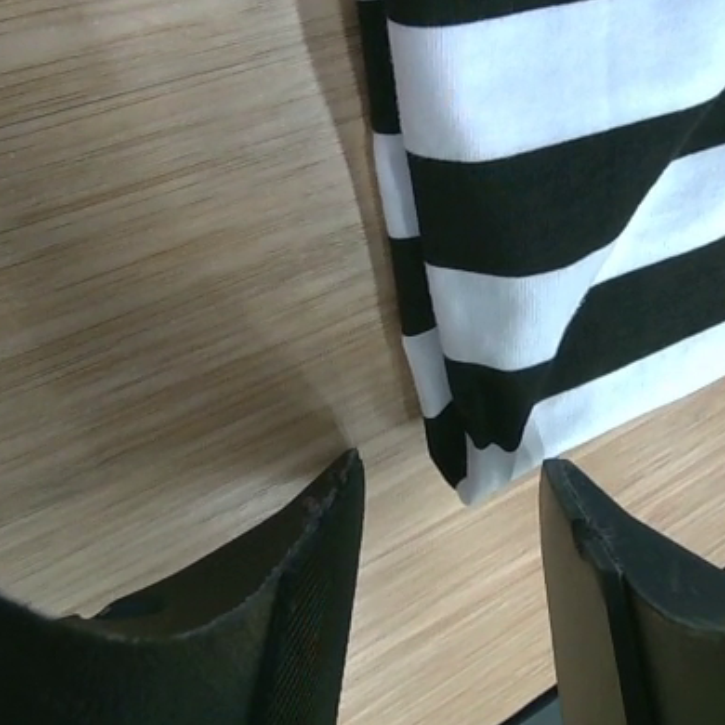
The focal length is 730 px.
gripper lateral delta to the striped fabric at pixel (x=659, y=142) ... right by 3.6 cm
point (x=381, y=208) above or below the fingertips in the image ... above
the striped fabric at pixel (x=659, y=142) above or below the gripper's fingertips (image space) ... above
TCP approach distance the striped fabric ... 3.0 cm
